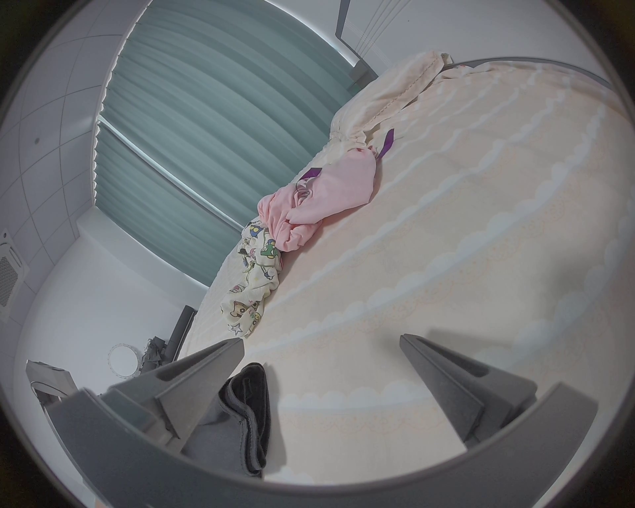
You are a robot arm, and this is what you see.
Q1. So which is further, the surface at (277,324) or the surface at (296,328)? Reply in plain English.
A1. The surface at (277,324) sits farther back.

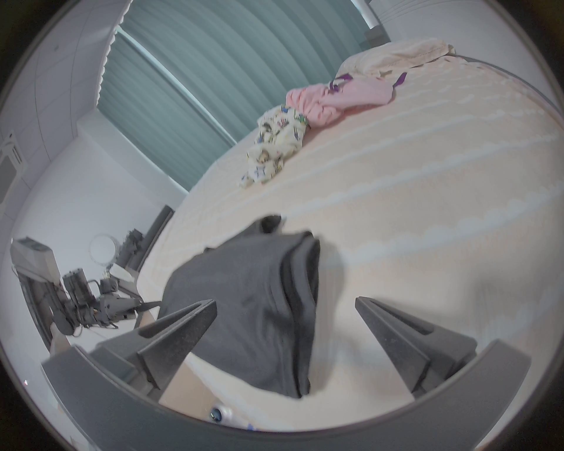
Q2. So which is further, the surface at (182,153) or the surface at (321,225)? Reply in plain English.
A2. The surface at (182,153) sits farther back.

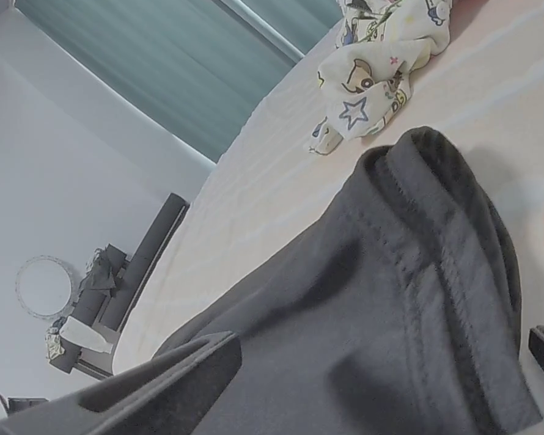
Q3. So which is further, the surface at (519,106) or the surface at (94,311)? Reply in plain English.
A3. The surface at (94,311) sits farther back.

